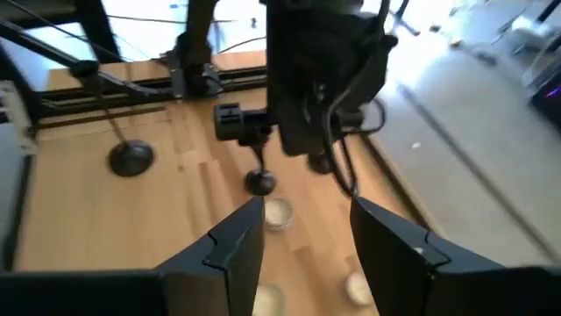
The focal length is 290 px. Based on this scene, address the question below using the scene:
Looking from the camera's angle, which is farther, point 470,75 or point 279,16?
point 470,75

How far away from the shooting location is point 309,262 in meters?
0.54

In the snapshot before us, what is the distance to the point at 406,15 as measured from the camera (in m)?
3.25

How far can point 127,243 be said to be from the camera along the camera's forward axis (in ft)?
1.22

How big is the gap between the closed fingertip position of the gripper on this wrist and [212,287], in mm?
64

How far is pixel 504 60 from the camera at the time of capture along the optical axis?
9.575 feet

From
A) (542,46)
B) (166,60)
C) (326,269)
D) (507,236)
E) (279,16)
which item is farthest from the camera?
(542,46)

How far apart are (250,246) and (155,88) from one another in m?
0.81

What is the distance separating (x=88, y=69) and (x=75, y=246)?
22.2 cm

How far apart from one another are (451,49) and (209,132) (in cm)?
312.8

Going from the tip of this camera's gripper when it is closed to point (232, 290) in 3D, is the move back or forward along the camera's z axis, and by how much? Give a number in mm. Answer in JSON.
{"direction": "back", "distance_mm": 47}

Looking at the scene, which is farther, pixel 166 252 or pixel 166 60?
pixel 166 60

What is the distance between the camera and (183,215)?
0.41 m

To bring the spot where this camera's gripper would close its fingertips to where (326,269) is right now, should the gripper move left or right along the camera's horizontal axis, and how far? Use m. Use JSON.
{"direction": "right", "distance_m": 0.065}

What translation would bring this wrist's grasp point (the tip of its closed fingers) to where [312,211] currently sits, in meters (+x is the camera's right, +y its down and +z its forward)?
(0.046, 0.096, 0.497)

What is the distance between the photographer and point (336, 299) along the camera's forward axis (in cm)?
50.3

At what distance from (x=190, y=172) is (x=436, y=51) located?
3047 millimetres

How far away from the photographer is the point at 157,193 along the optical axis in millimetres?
420

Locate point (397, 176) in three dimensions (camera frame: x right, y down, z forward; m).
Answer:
(0.263, 0.046, 0.669)

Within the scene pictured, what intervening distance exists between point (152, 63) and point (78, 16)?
12.61 inches

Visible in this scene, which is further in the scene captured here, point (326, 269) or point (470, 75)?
point (470, 75)

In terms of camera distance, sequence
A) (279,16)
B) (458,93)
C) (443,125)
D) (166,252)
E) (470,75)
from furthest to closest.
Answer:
(470,75) > (458,93) > (443,125) > (166,252) > (279,16)

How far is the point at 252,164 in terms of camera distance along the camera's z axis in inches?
26.02

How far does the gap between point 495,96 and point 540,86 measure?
0.46 m

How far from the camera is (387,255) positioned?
0.08 m

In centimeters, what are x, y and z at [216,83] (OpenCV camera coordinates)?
(-19.1, -20.3, 78.1)

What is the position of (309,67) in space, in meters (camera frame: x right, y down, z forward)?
(0.021, -0.080, 0.253)
